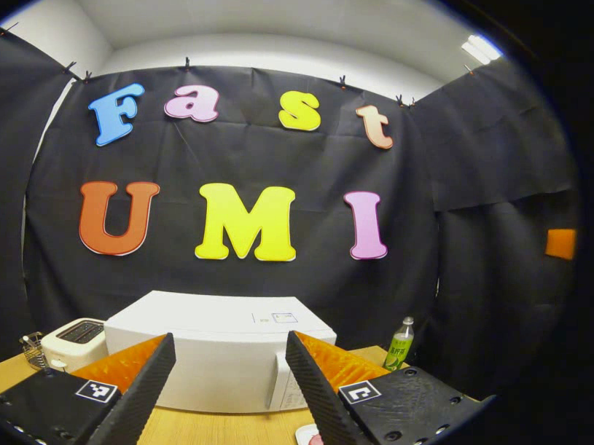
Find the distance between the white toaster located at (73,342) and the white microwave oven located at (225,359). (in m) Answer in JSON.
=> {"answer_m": 0.314}
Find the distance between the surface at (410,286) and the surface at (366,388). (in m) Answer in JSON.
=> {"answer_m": 0.961}
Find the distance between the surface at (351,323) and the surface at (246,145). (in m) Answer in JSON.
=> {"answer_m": 0.851}
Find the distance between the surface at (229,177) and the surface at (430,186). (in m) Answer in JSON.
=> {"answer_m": 0.930}
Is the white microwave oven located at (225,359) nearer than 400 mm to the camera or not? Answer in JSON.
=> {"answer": true}
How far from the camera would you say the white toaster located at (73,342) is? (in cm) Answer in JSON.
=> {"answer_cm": 22.9}
